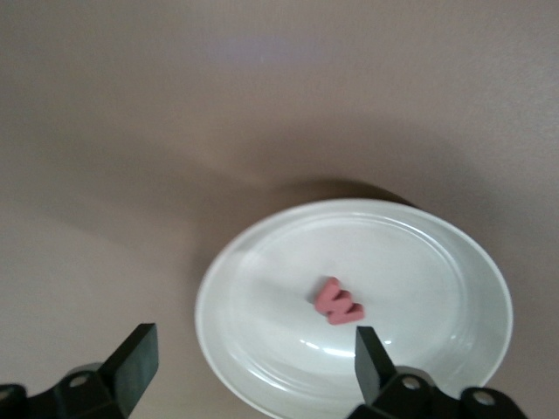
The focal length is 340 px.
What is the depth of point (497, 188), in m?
0.194
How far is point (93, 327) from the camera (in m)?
0.269
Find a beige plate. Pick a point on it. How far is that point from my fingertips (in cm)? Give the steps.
Where the fingertips would meet: pixel (259, 333), depth: about 16.4 cm
Beige plate: pixel (263, 322), depth: about 24.4 cm
Forward = object depth - fingertip depth = 24.4 - 16.4 = 8.0 cm
Right of the fingertips: about -0.2 cm
Down from the fingertips: about 2.1 cm
Straight-line distance = sqrt(forward^2 + right^2 + down^2) = sqrt(8.0^2 + (-0.2)^2 + 2.1^2) = 8.3 cm
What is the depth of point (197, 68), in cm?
18.0
